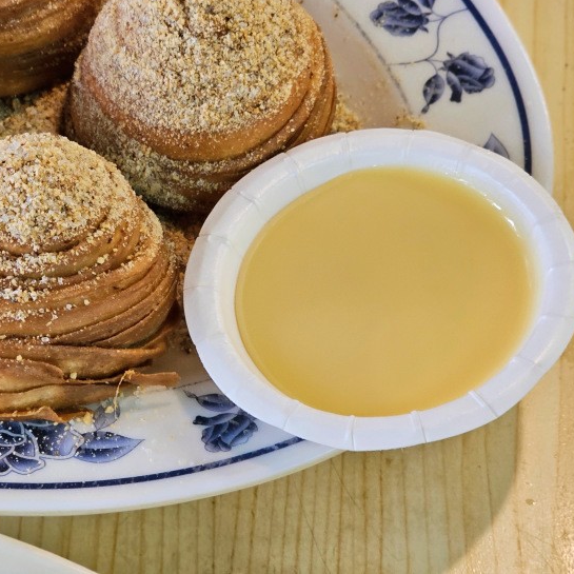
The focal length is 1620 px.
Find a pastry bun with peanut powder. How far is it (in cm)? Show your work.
Pixel: (198, 78)
Opposite edges: (72, 137), (314, 21)
Apparent span = √((314 − 72)² + (137 − 21)²) = 268 px
Actual span ≈ 4.8 cm
Depth = focal length × actual span ÷ apparent span = 1620 × 4.8 ÷ 268 = 29.0 cm
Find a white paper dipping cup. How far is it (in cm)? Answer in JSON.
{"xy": [333, 164], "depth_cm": 29.3}
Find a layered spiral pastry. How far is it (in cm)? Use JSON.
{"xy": [31, 283], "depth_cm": 27.7}
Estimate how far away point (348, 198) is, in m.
0.293
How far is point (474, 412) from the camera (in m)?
0.269
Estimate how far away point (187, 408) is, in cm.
28.8
